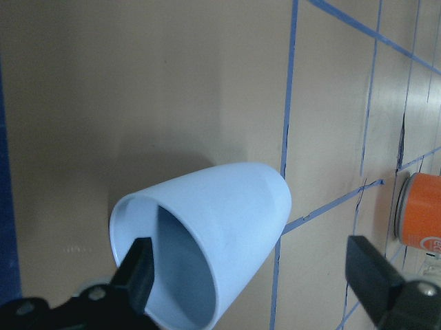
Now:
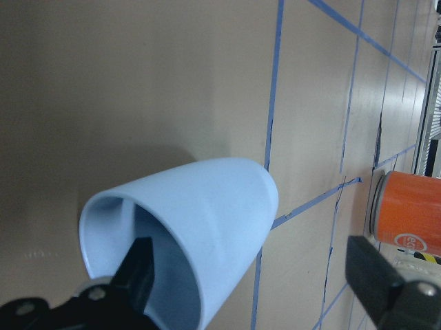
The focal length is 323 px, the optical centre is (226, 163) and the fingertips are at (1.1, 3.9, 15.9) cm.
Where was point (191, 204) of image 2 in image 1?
[208, 206]
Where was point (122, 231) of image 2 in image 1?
[147, 230]
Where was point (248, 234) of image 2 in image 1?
[260, 234]
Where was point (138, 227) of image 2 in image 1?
[161, 227]
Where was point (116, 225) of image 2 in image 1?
[142, 224]
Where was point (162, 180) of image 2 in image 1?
[182, 184]
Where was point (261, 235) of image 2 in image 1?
[273, 235]
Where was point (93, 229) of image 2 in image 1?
[121, 229]
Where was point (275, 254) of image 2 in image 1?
[294, 255]
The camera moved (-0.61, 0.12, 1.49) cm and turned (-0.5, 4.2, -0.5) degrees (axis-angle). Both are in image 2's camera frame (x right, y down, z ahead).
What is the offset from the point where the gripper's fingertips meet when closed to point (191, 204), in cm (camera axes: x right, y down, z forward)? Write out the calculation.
In image 1: (208, 206)
Lens distortion: small
Corrected for the turn = (208, 206) rotated by (0.5, -4.2, 0.5) degrees = (184, 203)
Parallax in x = 184 - 191 = -7 px, too small to triangulate
Depth by eye: about 14.2 cm
Right of the camera = (x - centre x) * depth / focal length = (191 - 226) * 14.2 / 323 = -1.5 cm
Down from the camera = (y - centre y) * depth / focal length = (204 - 163) * 14.2 / 323 = 1.8 cm
Offset = (right, down, depth) - fingertips = (-1.5, 1.8, 14.2) - (1.1, 3.9, 15.9) = (-2.6, -2.1, -1.7) cm
Would closing now pinch that exact spot? no
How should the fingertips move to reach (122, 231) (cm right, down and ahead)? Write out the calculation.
In image 1: (147, 230)
Lens distortion: small
Corrected for the turn = (147, 230) rotated by (0.5, -4.2, 0.5) degrees = (121, 228)
Parallax in y = 228 - 231 = -3 px, too small to triangulate
Depth by eye: about 18.1 cm
Right of the camera = (x - centre x) * depth / focal length = (122 - 226) * 18.1 / 323 = -5.8 cm
Down from the camera = (y - centre y) * depth / focal length = (231 - 163) * 18.1 / 323 = 3.8 cm
Offset = (right, down, depth) - fingertips = (-5.8, 3.8, 18.1) - (1.1, 3.9, 15.9) = (-6.9, -0.1, 2.2) cm
Would closing now pinch that exact spot? no
